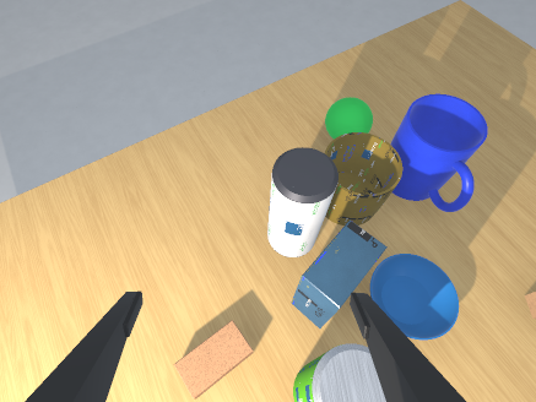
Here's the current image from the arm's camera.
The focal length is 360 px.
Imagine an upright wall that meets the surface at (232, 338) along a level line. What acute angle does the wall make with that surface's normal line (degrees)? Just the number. 0
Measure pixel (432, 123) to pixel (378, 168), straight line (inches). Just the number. 3.1
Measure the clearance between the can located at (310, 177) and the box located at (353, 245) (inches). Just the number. 0.8
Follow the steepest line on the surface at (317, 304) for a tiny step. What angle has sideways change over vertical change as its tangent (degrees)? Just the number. 0
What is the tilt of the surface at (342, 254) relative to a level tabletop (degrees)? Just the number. 0
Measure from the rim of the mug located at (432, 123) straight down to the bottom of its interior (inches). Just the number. 3.8
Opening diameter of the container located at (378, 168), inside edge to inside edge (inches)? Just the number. 2.8
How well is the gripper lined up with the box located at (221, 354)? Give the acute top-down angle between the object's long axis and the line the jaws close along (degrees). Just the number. 36
